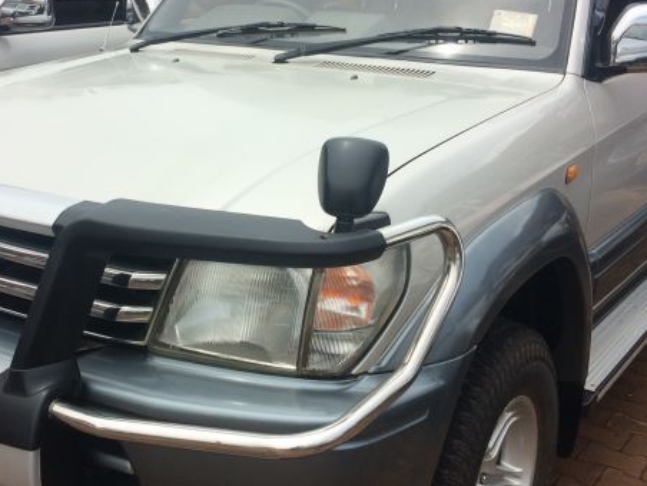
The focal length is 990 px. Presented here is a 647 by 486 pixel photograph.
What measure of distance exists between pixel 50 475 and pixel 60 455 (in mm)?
43

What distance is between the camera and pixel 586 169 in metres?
2.99

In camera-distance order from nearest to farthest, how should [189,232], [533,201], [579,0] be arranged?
1. [189,232]
2. [533,201]
3. [579,0]

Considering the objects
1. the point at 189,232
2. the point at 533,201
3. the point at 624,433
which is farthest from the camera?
the point at 624,433

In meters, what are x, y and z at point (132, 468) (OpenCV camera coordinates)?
(-0.38, 0.45, 1.97)

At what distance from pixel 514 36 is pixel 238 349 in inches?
62.6

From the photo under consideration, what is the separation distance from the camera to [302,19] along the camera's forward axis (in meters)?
3.48

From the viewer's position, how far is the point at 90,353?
2082mm

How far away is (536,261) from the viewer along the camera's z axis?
250 centimetres

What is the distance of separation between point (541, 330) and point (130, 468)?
142 centimetres

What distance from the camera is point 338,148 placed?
182 cm

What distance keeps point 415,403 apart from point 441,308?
20 cm

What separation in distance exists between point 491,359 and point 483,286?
235 millimetres

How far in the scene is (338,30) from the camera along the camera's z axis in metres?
3.36

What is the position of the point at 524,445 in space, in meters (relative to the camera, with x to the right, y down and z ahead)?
(0.55, 0.55, 2.76)

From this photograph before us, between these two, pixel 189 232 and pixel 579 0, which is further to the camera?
pixel 579 0

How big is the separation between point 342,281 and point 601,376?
4.66 feet

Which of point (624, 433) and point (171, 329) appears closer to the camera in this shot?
point (171, 329)

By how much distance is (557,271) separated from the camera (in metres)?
2.79

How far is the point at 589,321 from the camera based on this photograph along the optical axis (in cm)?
291

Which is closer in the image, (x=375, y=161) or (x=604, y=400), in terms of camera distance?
(x=375, y=161)

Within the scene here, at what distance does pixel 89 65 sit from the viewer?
342 centimetres

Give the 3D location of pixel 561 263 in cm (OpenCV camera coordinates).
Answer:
(65, 5, 277)
